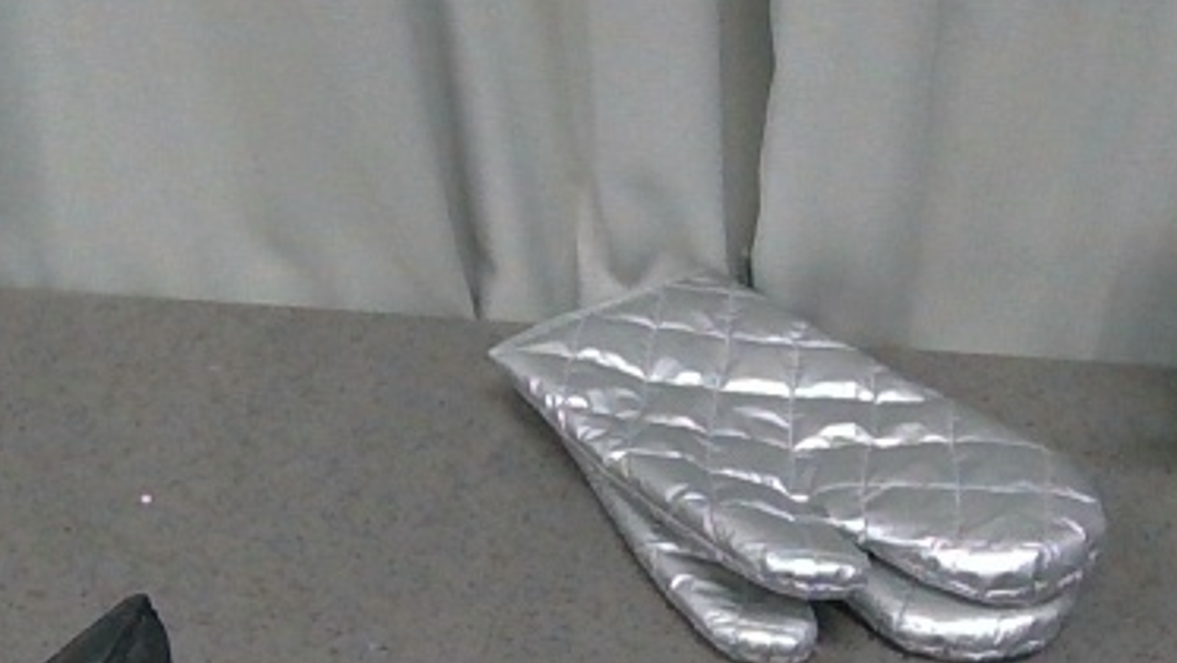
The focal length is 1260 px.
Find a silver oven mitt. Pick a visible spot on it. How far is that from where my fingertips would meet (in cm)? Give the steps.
Where the fingertips would meet: pixel (691, 623), depth ≈ 10.2 cm
Silver oven mitt: pixel (765, 440), depth ≈ 56.3 cm
Forward = object depth - fingertip depth = 56.3 - 10.2 = 46.1 cm
Right of the fingertips ≈ 7.9 cm
Down from the fingertips ≈ 0.2 cm
Distance = √(forward² + right² + down²) = √(46.1² + 7.9² + 0.2²) = 46.8 cm
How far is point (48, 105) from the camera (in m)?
0.664
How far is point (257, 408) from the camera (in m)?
0.634
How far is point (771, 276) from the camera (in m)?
0.669
